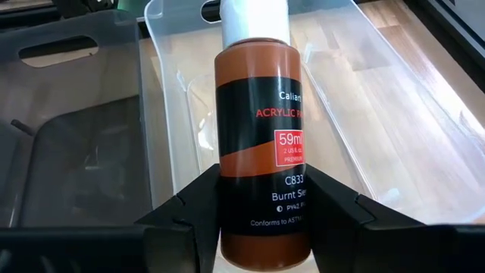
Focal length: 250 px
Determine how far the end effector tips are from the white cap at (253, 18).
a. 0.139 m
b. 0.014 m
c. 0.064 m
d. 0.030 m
c
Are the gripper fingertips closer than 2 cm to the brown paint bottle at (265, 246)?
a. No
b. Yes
a
